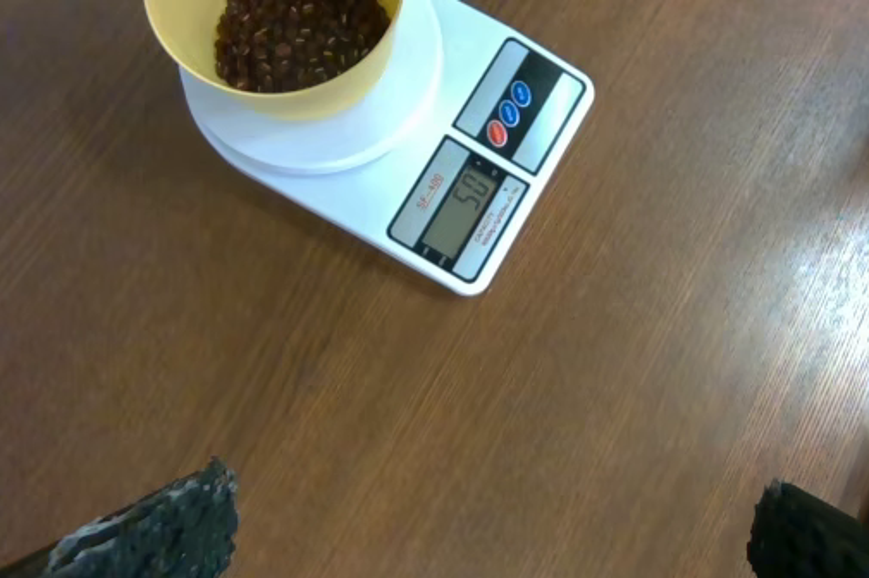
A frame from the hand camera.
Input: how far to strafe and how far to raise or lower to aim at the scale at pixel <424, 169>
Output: Left 4 cm, up 1 cm
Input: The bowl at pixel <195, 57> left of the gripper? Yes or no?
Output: Yes
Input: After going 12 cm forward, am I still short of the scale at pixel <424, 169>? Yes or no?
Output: Yes
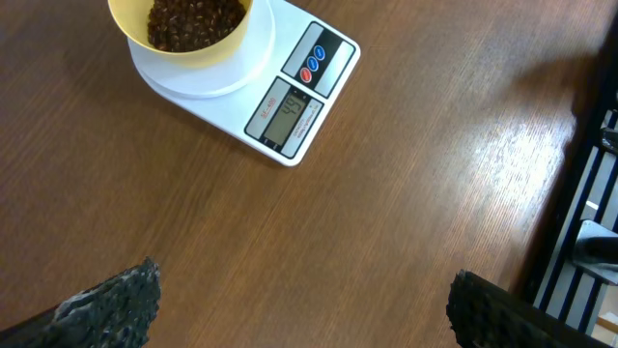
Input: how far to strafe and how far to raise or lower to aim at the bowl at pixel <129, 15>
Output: Left 15 cm, up 8 cm
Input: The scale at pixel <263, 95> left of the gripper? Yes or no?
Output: Yes
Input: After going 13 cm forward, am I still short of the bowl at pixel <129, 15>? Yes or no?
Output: Yes
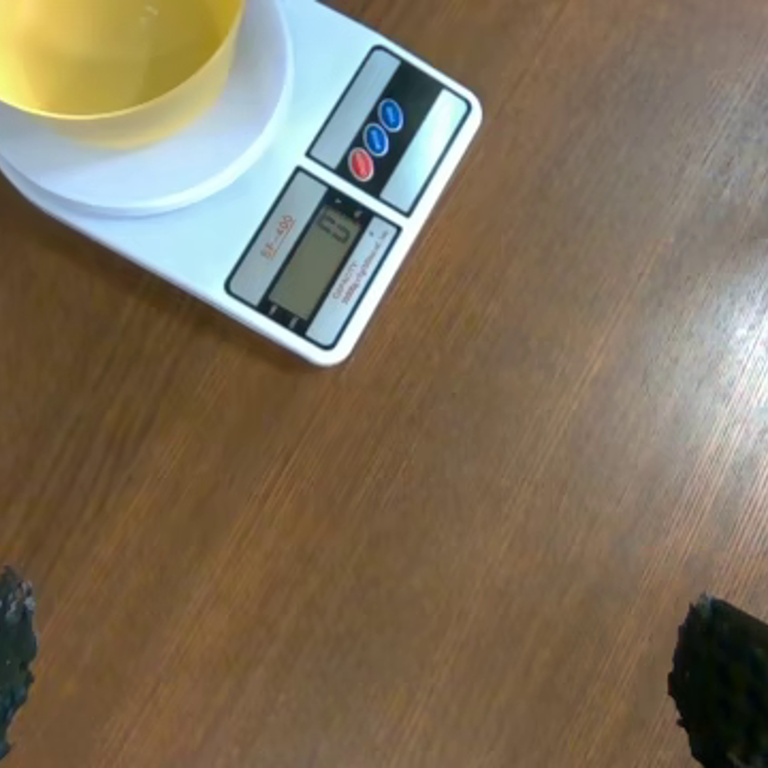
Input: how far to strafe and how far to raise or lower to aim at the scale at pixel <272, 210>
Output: Left 4 cm, up 1 cm
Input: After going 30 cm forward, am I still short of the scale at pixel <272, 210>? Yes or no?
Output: No
